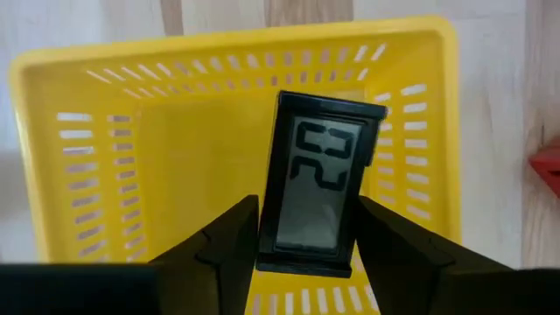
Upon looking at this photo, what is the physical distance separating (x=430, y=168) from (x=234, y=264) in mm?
73

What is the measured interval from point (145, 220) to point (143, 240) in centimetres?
1.1

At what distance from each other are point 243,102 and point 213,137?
0.024 m

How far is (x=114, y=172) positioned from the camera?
14.0 cm

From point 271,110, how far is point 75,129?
8.9 cm

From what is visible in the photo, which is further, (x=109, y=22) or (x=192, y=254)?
(x=109, y=22)

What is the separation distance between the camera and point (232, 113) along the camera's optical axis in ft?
0.490

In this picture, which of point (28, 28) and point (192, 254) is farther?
point (28, 28)

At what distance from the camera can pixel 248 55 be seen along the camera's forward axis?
102mm

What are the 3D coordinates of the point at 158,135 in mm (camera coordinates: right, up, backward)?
(-66, 13, -152)

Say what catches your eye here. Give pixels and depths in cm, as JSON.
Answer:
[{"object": "grey display", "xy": [319, 178], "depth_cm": 9.3}, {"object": "yellow tray", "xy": [87, 131], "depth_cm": 12.6}]

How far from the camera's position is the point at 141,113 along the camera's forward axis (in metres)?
0.150

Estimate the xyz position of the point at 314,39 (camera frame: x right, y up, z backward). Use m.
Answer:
(0.011, 0.039, -0.091)

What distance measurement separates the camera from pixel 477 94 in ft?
0.476

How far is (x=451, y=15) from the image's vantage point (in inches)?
5.59

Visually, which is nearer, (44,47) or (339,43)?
(339,43)

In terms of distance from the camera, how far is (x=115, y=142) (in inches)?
5.56

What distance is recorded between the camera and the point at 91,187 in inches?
5.01
